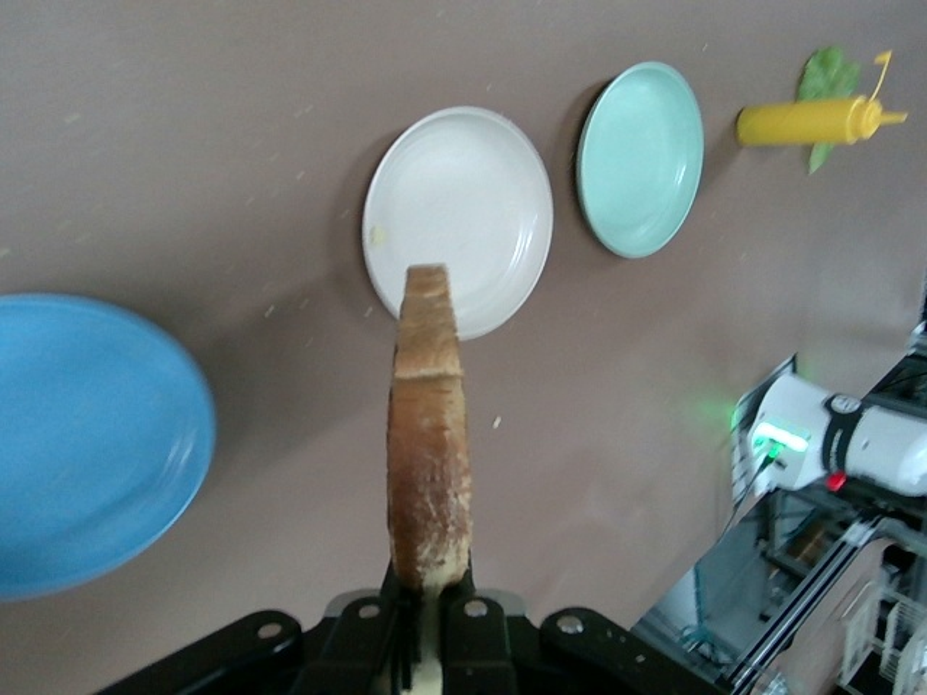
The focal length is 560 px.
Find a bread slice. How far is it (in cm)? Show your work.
Position in the image: (426, 430)
Edge pixels: (388, 430), (465, 429)
Apparent size = sqrt((465 - 388)^2 + (430 - 429)^2) = 77 px
Physical size: about 1.7 cm
Distance from the camera = focal length * physical size / apparent size = 560 * 1.7 / 77 = 12.4 cm
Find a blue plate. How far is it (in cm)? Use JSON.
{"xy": [107, 420], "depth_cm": 38.8}
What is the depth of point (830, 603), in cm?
156.1
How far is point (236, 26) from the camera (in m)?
0.380
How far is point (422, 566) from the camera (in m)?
0.124
